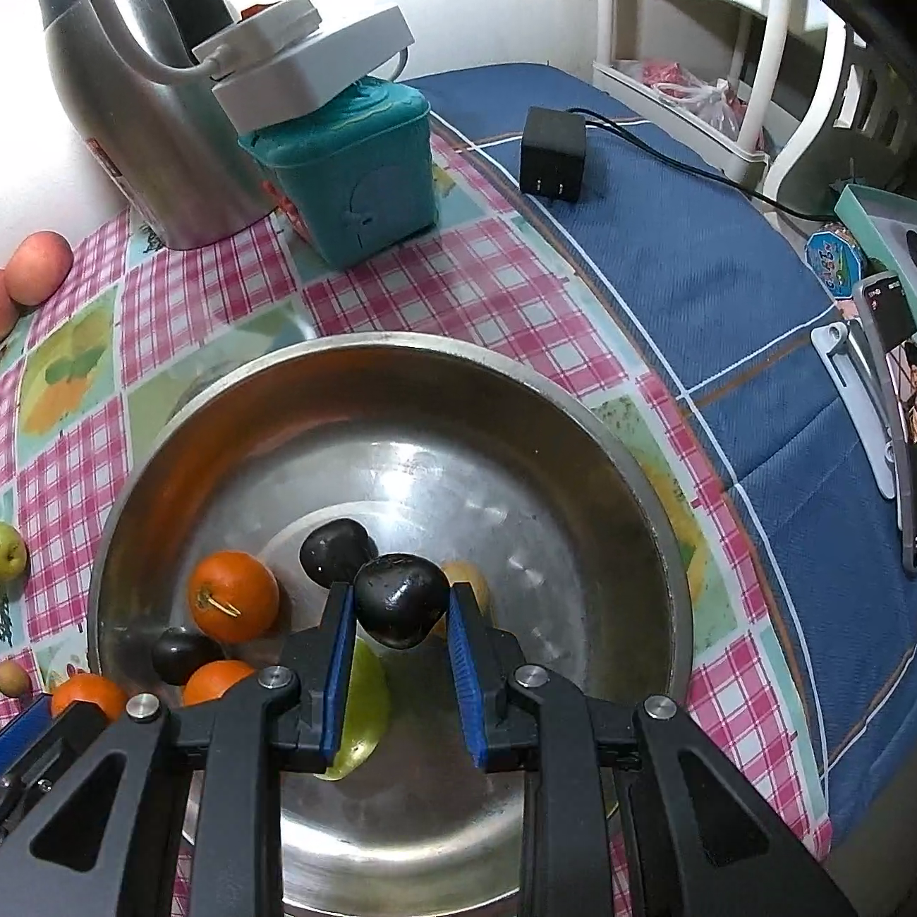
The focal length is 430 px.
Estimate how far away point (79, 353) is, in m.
0.236
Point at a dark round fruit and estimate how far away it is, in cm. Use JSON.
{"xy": [399, 590], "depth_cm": 10.9}
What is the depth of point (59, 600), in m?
0.188
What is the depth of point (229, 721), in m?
0.064
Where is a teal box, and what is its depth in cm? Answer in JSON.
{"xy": [348, 170], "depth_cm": 15.0}
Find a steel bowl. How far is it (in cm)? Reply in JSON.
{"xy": [431, 441], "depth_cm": 17.1}
